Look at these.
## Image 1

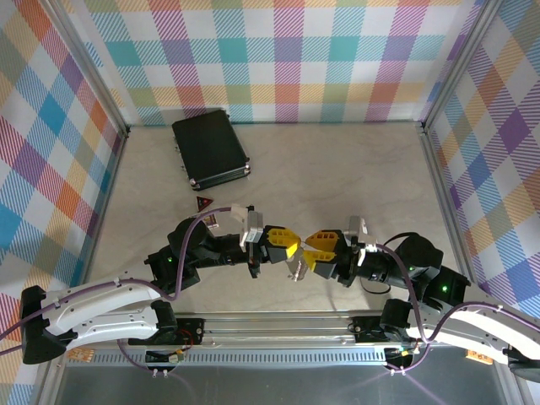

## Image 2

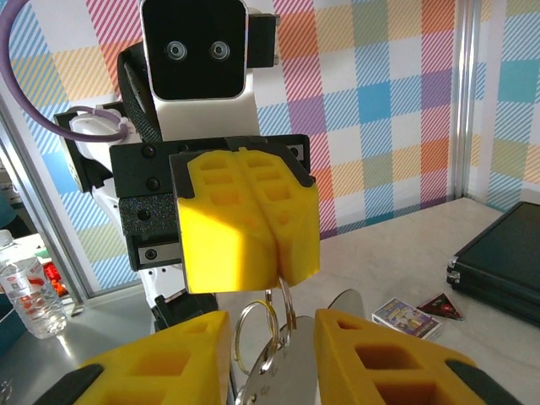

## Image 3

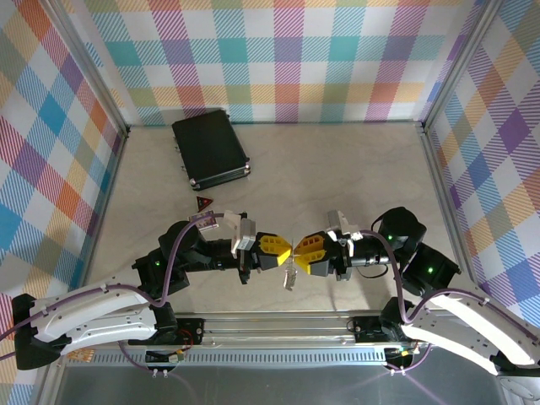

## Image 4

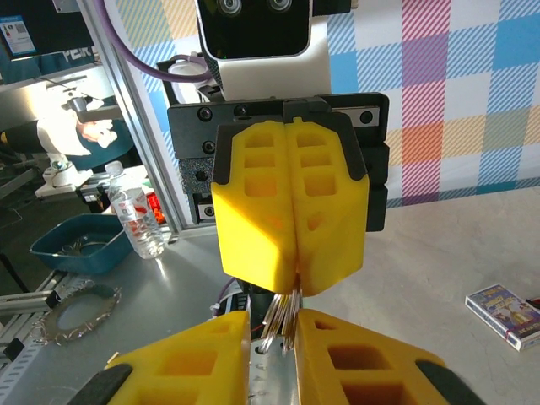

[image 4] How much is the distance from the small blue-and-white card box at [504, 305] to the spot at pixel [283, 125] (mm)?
roughly 495 mm
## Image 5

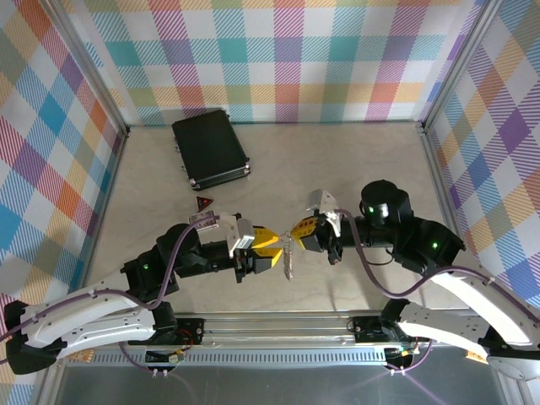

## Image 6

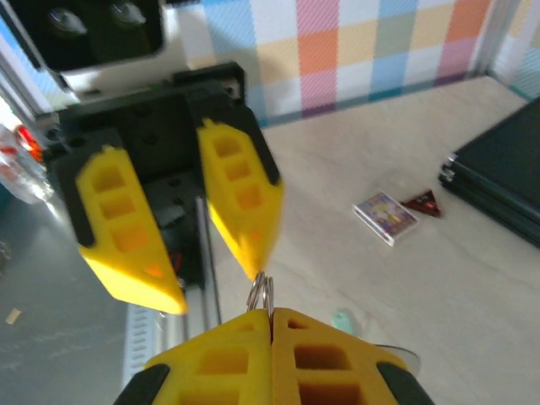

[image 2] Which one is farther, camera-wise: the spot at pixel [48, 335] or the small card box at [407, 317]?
The spot at pixel [48, 335].
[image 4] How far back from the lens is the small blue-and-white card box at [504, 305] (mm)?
Maybe 457 mm.
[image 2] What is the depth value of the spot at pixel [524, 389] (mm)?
Roughly 413 mm.
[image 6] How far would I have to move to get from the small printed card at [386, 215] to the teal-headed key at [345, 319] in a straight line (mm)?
About 180 mm.
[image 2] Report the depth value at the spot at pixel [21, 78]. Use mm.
Close to 610 mm.
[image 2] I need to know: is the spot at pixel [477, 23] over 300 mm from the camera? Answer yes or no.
Yes
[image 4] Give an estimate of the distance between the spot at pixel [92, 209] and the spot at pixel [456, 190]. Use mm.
That's roughly 1194 mm.
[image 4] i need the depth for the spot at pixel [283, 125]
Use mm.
128 mm or so.
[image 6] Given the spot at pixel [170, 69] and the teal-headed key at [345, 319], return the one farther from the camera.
The teal-headed key at [345, 319] lies farther out.
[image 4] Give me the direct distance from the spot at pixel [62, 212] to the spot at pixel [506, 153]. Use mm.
Just about 3485 mm.
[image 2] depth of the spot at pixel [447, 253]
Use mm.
Approximately 689 mm.
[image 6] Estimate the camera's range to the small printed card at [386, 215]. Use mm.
Approximately 520 mm.
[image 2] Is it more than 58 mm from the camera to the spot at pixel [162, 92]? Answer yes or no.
Yes
